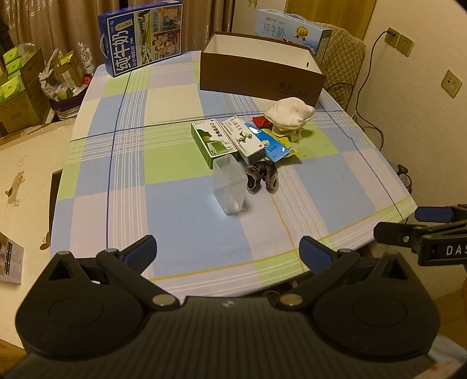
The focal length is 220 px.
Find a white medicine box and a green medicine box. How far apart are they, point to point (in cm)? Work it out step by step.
White medicine box: at (243, 139), depth ≈ 39.7 cm
Green medicine box: at (210, 140), depth ≈ 41.9 cm
Gap in the image plane ≈ 6.2 cm
Depth gap = 41.9 - 39.7 = 2.2 cm
Straight-line distance = sqrt(gap in the image plane^2 + depth gap^2) = sqrt(6.2^2 + 2.2^2) = 6.6 cm
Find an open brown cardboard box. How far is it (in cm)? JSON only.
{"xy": [259, 74], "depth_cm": 52.3}
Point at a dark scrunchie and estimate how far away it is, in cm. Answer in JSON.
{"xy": [261, 176], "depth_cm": 37.8}
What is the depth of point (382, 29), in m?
0.668
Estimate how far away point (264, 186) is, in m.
0.402
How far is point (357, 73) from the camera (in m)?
0.930
